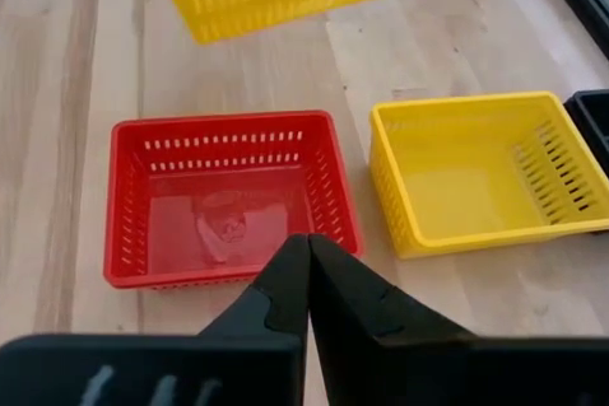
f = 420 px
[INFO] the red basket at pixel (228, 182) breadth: 14.6 centimeters.
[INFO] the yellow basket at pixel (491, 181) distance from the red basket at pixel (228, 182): 21.5 centimeters.
